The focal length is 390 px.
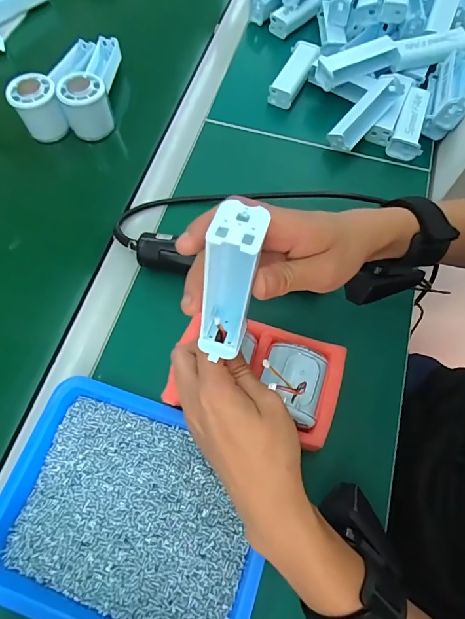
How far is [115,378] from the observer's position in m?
0.39

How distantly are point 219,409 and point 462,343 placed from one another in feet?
2.18

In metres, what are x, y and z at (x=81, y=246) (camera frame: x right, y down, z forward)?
(-0.400, -0.167, 1.019)

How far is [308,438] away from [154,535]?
0.493ft

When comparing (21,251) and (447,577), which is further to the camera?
(21,251)

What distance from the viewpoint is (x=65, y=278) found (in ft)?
3.38

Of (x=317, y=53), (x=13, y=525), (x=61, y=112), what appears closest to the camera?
(x=13, y=525)

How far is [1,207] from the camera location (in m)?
0.88

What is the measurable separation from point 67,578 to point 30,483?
8.2 centimetres

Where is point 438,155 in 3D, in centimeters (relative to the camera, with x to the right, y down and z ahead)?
(28.3, -21.2, 52.9)

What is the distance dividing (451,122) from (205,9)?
5.462ft

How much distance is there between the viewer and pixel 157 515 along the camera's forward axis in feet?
1.06

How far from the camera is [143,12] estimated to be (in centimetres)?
163.3

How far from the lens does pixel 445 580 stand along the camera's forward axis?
34.9 cm

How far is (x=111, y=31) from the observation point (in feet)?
5.42

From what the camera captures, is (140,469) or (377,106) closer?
(140,469)

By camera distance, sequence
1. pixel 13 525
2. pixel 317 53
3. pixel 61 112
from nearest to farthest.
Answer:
pixel 13 525, pixel 61 112, pixel 317 53

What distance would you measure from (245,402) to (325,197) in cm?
28.9

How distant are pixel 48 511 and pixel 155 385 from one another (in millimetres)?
143

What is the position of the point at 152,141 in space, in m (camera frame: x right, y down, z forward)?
(-0.448, -0.945, 2.167)

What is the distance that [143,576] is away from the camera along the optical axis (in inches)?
12.00

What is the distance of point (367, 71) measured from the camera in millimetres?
510

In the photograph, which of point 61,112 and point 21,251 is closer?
point 61,112
